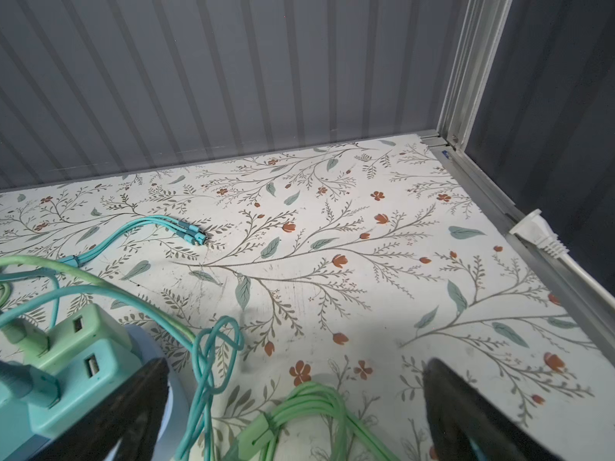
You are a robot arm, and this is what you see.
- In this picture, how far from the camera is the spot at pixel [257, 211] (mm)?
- 328 millimeters
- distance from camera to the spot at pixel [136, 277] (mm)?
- 271 millimeters
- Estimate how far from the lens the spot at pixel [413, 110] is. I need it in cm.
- 44.3 centimeters
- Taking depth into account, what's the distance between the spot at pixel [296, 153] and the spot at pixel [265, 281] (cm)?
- 23.5 centimeters
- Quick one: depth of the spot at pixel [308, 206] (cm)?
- 32.6 centimeters
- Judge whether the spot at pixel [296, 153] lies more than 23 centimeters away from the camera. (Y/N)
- Y
